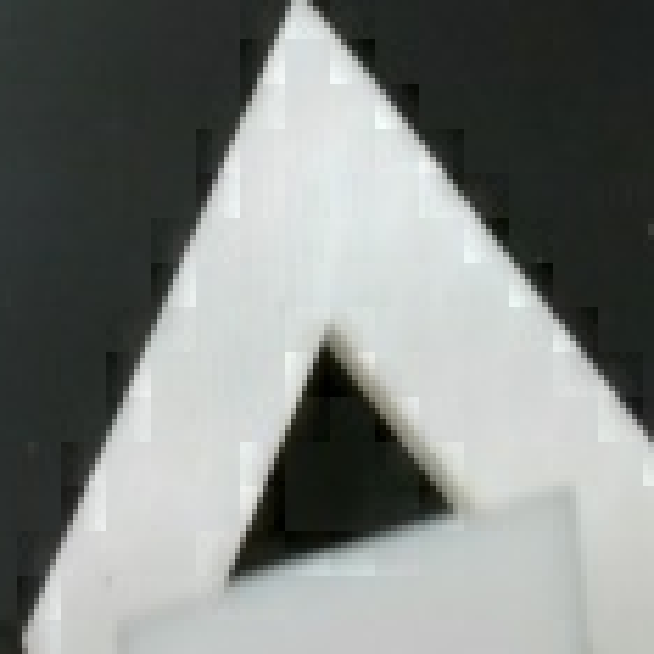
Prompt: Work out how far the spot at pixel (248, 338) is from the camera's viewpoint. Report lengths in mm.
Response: I'd estimate 127 mm.

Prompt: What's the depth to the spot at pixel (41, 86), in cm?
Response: About 15.4 cm from the camera.

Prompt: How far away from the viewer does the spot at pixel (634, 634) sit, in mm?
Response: I'd estimate 131 mm.

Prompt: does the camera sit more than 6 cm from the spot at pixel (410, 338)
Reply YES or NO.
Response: YES

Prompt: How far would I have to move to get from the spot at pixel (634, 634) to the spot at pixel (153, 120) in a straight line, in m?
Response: ~0.092 m

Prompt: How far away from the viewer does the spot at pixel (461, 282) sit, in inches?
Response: Looks like 5.1 in.

